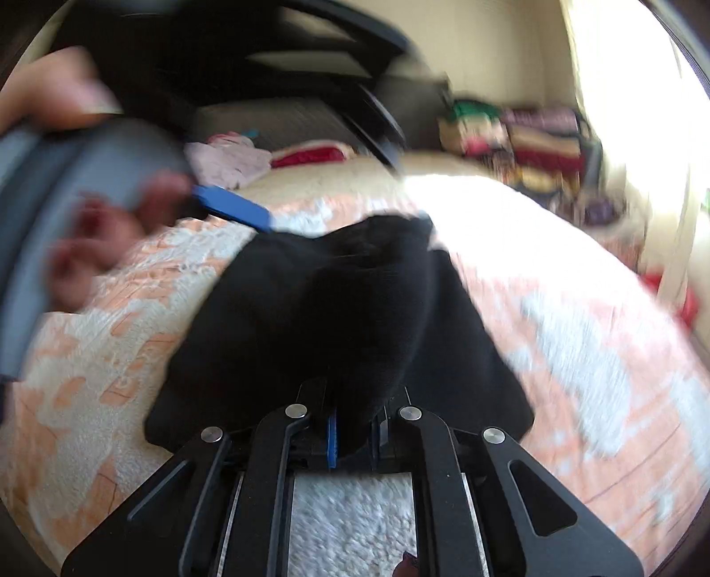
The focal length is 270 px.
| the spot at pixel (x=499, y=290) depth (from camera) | 260 millimeters |
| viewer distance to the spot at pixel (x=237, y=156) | 1299 millimeters |
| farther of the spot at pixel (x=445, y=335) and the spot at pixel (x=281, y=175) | the spot at pixel (x=281, y=175) |
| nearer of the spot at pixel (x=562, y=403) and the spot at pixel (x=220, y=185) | the spot at pixel (x=562, y=403) |
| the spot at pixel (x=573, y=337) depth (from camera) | 179 millimeters |
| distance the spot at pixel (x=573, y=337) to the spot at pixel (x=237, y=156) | 1613 millimeters |
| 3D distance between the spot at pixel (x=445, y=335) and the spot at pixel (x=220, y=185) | 969 millimeters |
